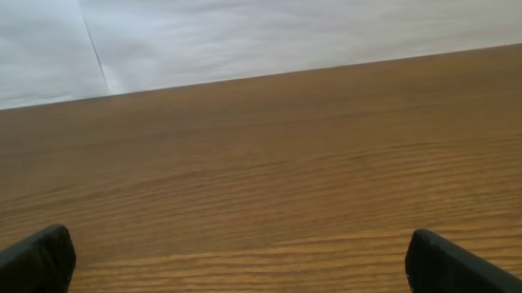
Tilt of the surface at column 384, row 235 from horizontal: 0°
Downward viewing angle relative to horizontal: 34°
